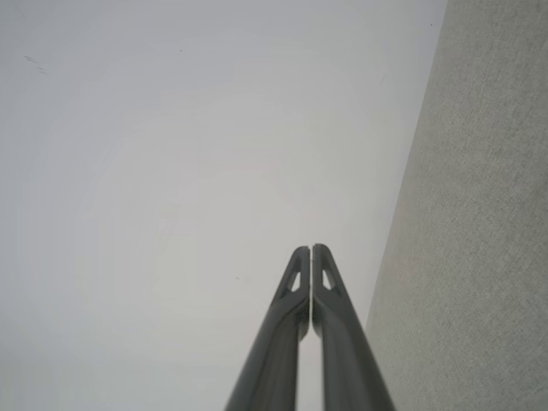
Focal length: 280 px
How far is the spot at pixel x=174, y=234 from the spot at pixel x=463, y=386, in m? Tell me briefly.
0.529 metres

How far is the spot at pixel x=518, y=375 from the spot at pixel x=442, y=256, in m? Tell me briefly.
0.107 metres

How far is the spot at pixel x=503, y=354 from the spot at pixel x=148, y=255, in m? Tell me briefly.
0.608 metres

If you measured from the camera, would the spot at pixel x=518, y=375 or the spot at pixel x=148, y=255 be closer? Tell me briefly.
the spot at pixel x=518, y=375

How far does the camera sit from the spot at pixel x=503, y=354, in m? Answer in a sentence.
That's 0.161 metres.

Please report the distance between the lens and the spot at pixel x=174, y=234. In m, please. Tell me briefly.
Roughly 0.594 metres.

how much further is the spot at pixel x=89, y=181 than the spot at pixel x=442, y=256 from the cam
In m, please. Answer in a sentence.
My estimate is 0.305 metres.

